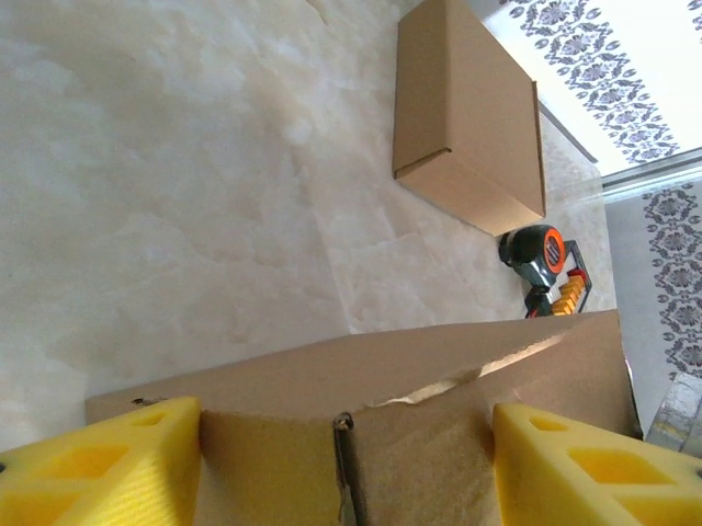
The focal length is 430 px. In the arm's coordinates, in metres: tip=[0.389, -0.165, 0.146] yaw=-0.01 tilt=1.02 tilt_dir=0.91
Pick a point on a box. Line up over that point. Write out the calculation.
Box: at (466, 153)
Where the gripper would land: (347, 423)
Error right in the picture ≈ 0.184 m
Error up in the picture ≈ 0.173 m
Picture right, in the arm's axes = (cos(yaw), sin(yaw)) = (cos(-0.01), sin(-0.01)) = (1.000, -0.010)
Picture up, in the arm's axes = (-sin(yaw), cos(yaw)) = (0.010, 1.000)
Move = error right × picture right + error up × picture up = 0.184 × (1.000, -0.010) + 0.173 × (0.010, 1.000) = (0.186, 0.171) m
Target = tip + move = (0.389, -0.165) + (0.186, 0.171) = (0.575, 0.006) m
Length of the move = √(0.186² + 0.171²) = 0.253 m
Lined up before the move (within 0.02 m)? 0.253 ≥ 0.02, so no
